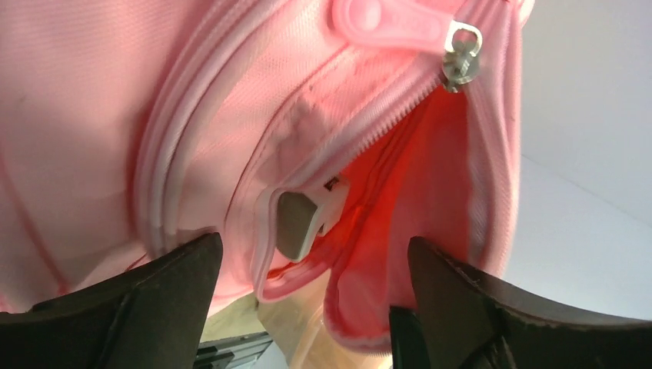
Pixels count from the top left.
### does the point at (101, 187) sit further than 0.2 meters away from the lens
no

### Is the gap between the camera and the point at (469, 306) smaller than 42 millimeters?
no

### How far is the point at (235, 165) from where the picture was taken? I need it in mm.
118 millimeters

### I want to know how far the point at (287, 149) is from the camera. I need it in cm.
12.0 centimeters

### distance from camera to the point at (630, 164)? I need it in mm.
628 millimeters

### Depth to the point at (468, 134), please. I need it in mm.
101 millimeters

